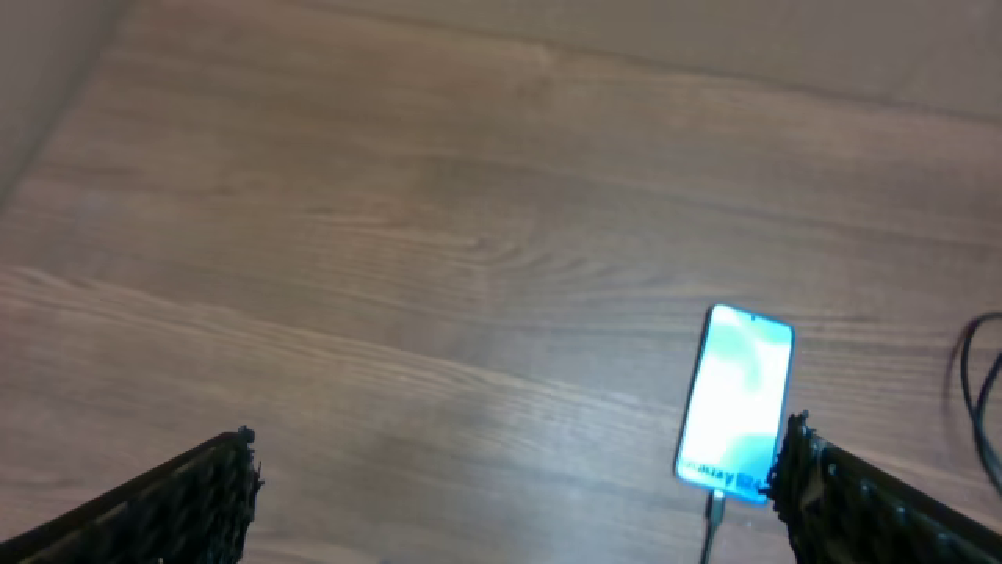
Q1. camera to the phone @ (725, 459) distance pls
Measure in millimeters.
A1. 414 mm.

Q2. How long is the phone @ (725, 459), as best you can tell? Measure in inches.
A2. 6.1 in.

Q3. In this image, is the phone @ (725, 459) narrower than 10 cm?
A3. Yes.

